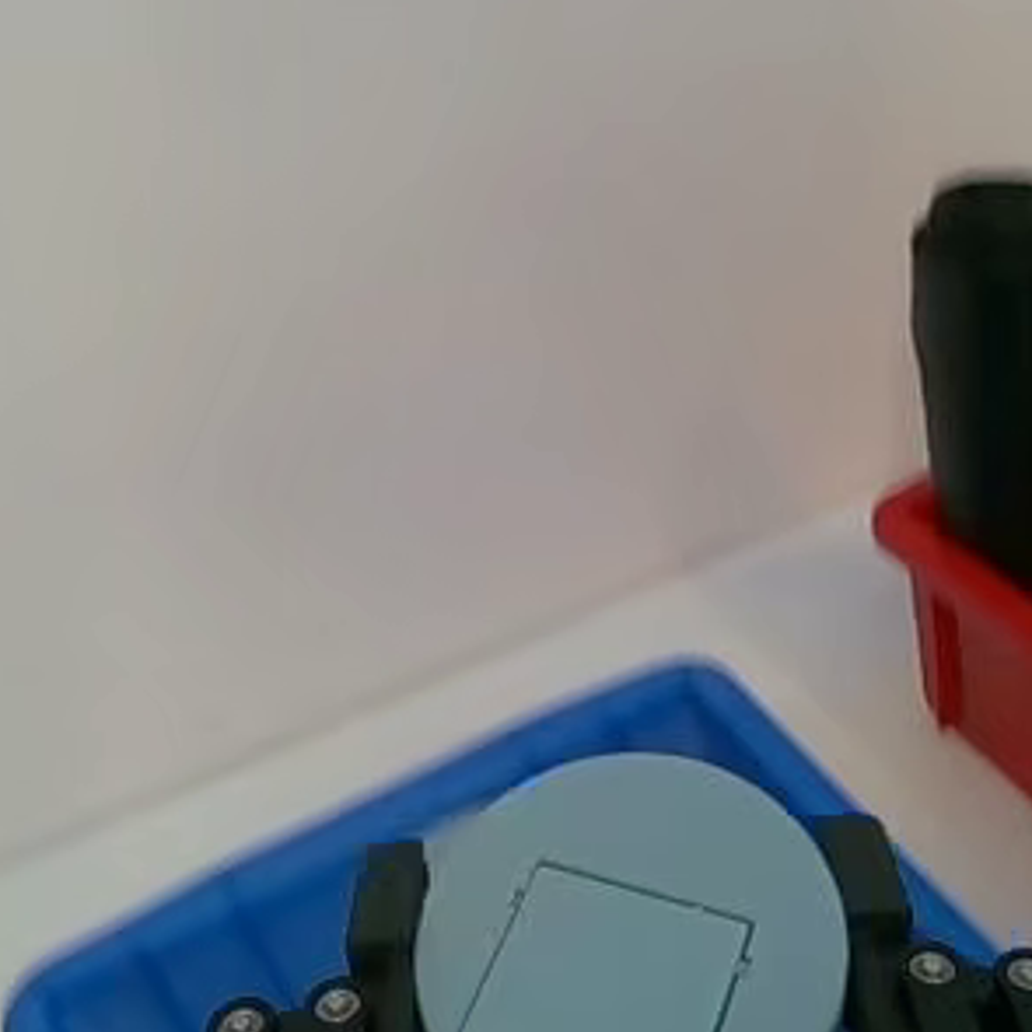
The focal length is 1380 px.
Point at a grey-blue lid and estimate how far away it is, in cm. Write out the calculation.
Location: (627, 942)
Edge pixels: (418, 962), (844, 962)
Size in the image = 844 − 418 = 426 px
Real size ≈ 5.3 cm
Depth = focal length × real size ÷ size in the image = 1380 × 5.3 ÷ 426 = 17.2 cm
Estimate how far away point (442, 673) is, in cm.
46.6
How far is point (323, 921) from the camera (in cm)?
31.3
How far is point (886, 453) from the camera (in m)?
0.510
